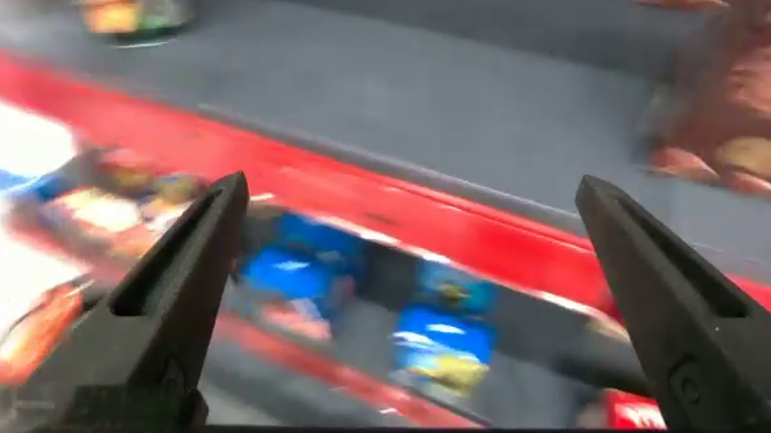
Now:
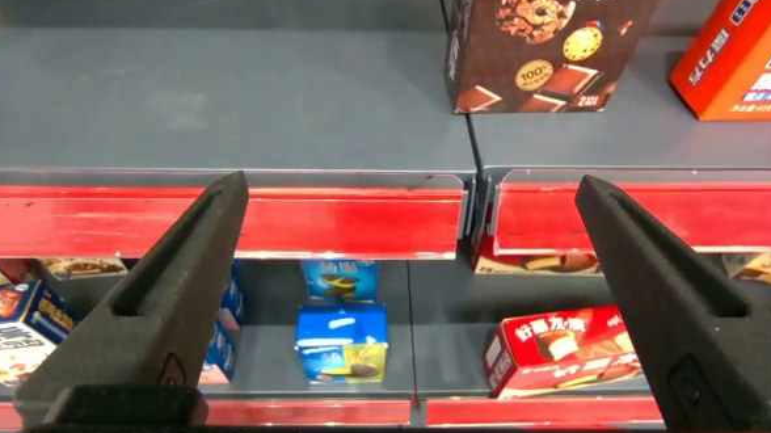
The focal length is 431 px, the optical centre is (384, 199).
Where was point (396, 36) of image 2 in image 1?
[598, 72]
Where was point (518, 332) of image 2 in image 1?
[628, 411]
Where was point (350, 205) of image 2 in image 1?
[508, 229]
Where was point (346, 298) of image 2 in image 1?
[455, 306]
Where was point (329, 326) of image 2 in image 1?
[432, 327]
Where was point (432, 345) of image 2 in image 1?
[529, 386]
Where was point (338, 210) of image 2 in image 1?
[495, 230]
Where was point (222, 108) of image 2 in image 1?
[413, 105]
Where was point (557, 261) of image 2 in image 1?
hidden
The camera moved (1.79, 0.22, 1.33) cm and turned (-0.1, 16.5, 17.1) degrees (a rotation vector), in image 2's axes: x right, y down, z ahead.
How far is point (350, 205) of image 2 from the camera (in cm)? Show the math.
Match in image 1: (508, 229)
Lens distortion: small
Corrected for the turn = (508, 229) rotated by (0.1, -16.5, -17.1) degrees = (385, 209)
Parallax in x = 385 - 350 = 35 px
Pixels from centre = 385 - 384 = 1 px
Depth = (focal length · move right - pixels from centre · move ahead) / parallax = (431 · 1.79 - 1 · 1.33) / 35 = (771.49 - 1.33) / 35 = 770.16 / 35 = 22.0 cm
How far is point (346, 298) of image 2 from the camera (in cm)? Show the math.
Match in image 1: (455, 306)
Lens distortion: small
Corrected for the turn = (455, 306) rotated by (0.1, -16.5, -17.1) degrees = (360, 297)
Parallax in x = 360 - 346 = 14 px
Pixels from centre = 360 - 384 = -24 px
Depth = (focal length · move right - pixels from centre · move ahead) / parallax = (431 · 1.79 - (-24) · 1.33) / 14 = (771.49 - (-31.92)) / 14 = 803.41 / 14 = 57.4 cm
